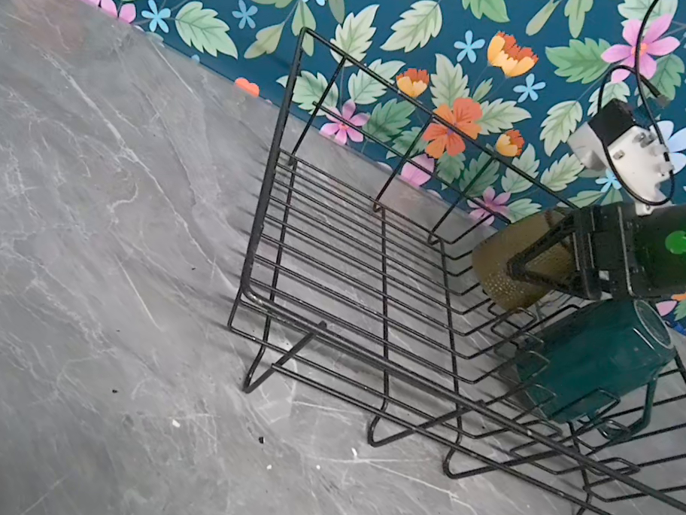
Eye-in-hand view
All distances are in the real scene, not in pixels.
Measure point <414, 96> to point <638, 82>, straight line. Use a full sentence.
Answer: Point <414, 96> and point <638, 82> are 25.4 cm apart.
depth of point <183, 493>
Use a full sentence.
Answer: Relative to the camera, point <183, 493> sits at a depth of 29.5 cm.
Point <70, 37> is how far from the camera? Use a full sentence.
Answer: In this image, the depth of point <70, 37> is roughly 47.8 cm.
